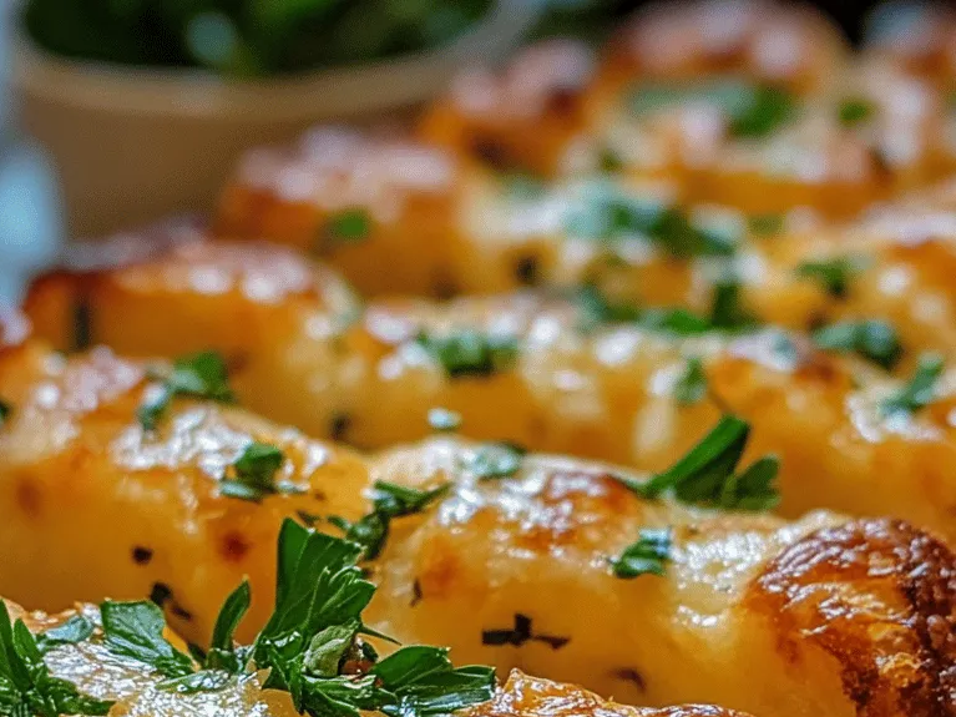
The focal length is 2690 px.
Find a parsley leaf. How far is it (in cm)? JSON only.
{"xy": [337, 647], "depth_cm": 29.0}
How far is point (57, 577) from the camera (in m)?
0.338
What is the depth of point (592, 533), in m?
0.317
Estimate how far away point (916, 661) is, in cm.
29.8
